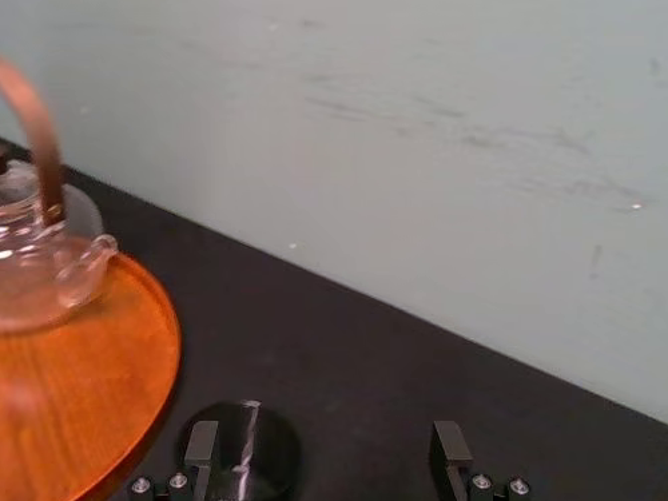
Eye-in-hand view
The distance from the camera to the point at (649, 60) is 33.8cm.
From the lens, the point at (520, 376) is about 43.2cm away.
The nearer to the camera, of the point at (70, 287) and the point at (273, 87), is the point at (70, 287).
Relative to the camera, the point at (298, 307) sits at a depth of 46.4cm.
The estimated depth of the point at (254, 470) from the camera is 30.8cm.
